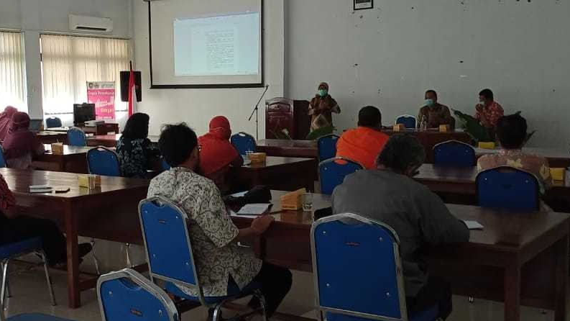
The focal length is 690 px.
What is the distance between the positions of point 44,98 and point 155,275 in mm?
10773

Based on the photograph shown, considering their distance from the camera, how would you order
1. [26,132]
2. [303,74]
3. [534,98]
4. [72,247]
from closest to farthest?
1. [72,247]
2. [26,132]
3. [534,98]
4. [303,74]

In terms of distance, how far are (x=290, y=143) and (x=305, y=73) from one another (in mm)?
4862

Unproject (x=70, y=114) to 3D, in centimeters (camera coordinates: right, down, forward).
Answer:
(-431, -92, 1349)

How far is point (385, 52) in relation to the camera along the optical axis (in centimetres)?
1187

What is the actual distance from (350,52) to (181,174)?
9.57 meters

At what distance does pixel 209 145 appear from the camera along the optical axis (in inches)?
201

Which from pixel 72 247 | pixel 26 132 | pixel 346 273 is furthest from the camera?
pixel 26 132

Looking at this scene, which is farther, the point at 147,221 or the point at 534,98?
the point at 534,98

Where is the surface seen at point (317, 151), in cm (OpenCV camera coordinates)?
(33, -9, 714)

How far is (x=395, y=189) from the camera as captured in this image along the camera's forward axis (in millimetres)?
2793

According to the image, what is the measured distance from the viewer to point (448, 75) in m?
11.3

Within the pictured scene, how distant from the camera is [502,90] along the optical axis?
10901mm

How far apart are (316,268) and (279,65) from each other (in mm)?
10384

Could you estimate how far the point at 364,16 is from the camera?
12.0m

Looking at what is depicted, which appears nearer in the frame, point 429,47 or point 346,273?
point 346,273

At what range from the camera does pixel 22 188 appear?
4467 millimetres

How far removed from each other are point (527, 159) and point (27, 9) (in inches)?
419

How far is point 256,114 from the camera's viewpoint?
1332 centimetres

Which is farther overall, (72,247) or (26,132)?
(26,132)

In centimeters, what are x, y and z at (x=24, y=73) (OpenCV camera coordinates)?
(-489, -164, 1255)

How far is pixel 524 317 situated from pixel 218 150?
2.32 metres

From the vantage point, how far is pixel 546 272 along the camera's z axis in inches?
139
